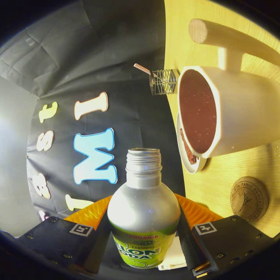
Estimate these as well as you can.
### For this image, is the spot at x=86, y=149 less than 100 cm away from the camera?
yes

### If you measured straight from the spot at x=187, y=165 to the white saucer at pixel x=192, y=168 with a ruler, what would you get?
3.1 cm

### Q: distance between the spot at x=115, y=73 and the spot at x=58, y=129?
63.1 cm

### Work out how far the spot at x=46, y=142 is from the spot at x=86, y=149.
46.4 cm

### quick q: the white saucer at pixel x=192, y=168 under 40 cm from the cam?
yes

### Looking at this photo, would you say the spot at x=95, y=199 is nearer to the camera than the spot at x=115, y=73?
yes

